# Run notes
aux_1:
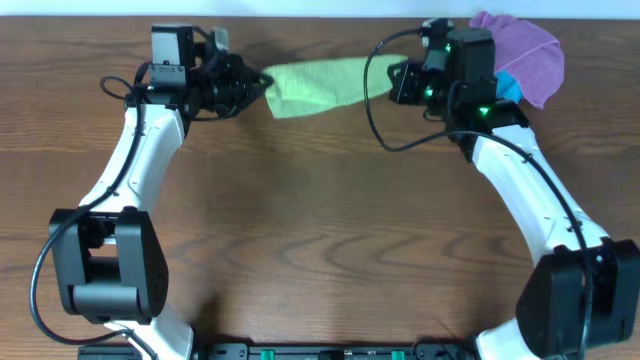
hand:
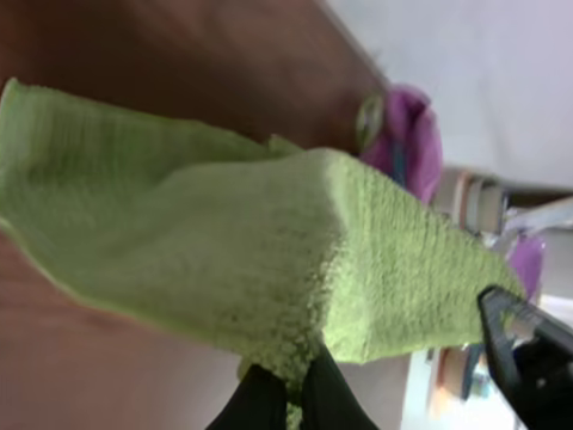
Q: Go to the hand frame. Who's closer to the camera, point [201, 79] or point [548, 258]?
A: Point [201, 79]
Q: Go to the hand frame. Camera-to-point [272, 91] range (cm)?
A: 38.2 cm
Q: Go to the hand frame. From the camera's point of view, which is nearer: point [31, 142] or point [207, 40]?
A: Point [31, 142]
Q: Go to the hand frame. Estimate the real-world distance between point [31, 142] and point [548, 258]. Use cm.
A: 292.8 cm
